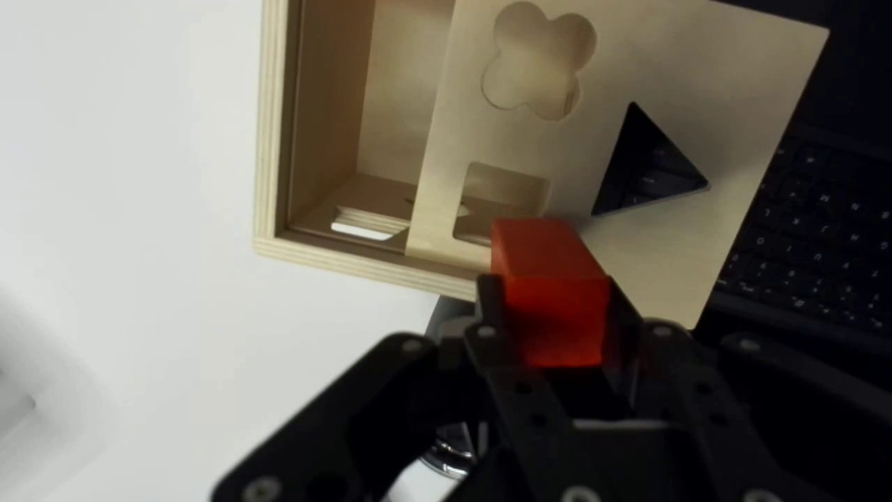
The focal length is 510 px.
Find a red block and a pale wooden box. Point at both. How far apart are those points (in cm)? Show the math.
Red block: at (552, 274), depth ≈ 15.1 cm
Pale wooden box: at (404, 154), depth ≈ 33.5 cm
Gap across the image ≈ 9.3 cm
Depth gap = 33.5 - 15.1 = 18.4 cm
Total distance = √(gap across the image² + depth gap²) = √(9.3² + 18.4²) = 20.6 cm
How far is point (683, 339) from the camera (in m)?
0.124
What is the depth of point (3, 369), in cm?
44.9
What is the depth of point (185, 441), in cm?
45.5
